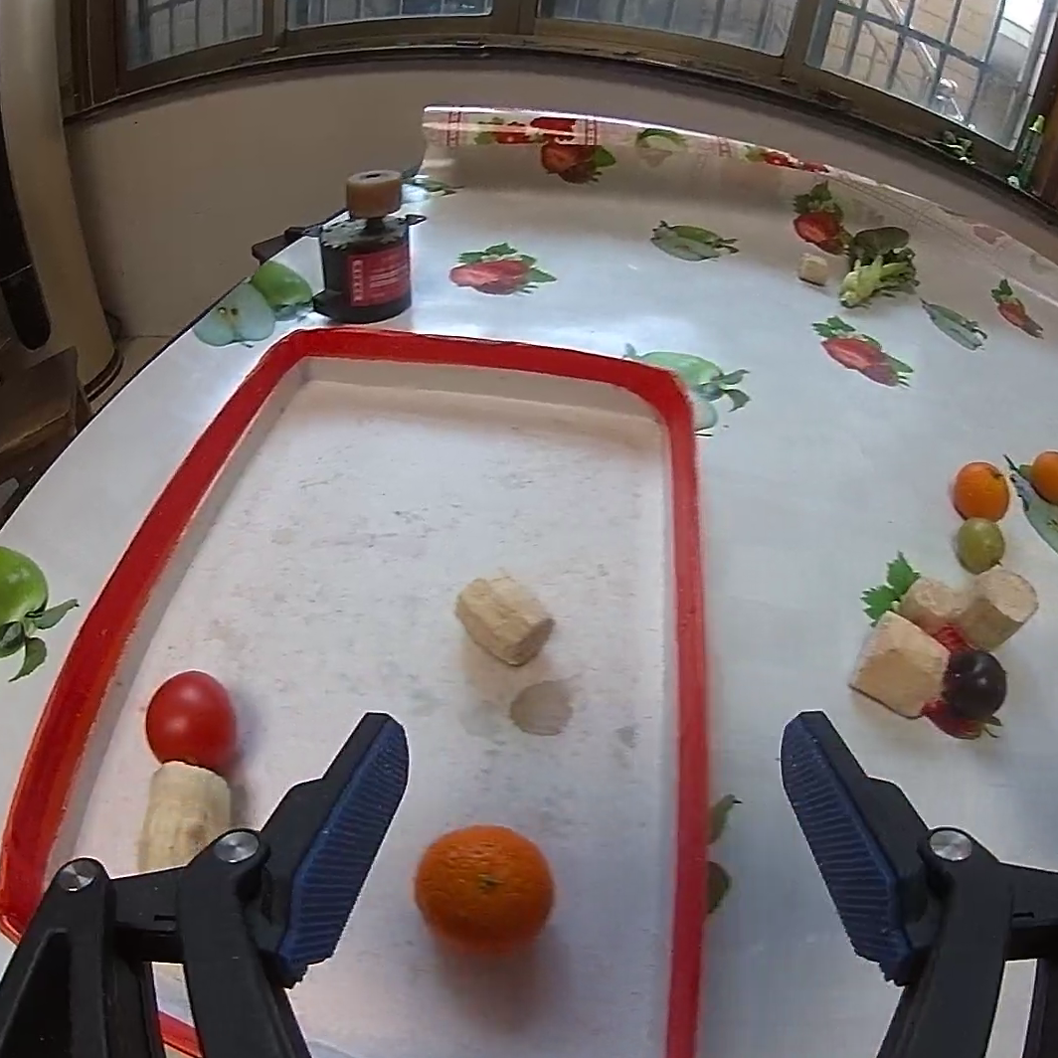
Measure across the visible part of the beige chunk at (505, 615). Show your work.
Real size ≈ 2.6 cm
Opposite edges: (476, 645), (530, 591)
Size in pixels = √((530 − 476)² + (645 − 591)²) = 76 px
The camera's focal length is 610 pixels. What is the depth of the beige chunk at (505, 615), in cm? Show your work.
Distance from the camera = focal length × real size / size in pixels = 610 × 2.6 / 76 = 20.9 cm
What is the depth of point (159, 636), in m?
0.191
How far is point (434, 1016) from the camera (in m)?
0.131
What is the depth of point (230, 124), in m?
1.075
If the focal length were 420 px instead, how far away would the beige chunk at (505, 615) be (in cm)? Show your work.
Distance from the camera = focal length × real size / size in pixels = 420 × 2.6 / 76 = 14.4 cm
